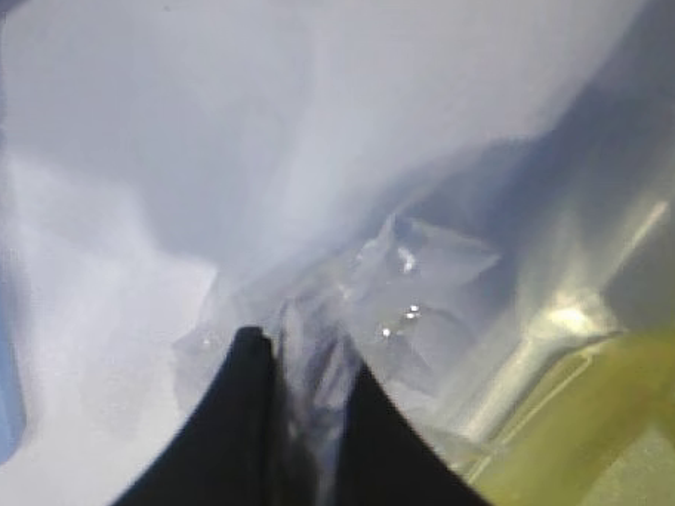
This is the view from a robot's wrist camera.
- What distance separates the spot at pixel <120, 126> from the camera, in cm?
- ~12.5 cm.
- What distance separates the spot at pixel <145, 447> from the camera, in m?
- ~0.156 m.
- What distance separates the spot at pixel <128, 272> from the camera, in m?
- ~0.137 m.
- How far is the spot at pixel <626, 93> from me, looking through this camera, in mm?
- ~131 mm.
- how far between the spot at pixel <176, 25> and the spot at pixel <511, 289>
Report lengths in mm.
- ~81 mm.
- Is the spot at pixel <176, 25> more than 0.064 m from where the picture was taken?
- Yep.
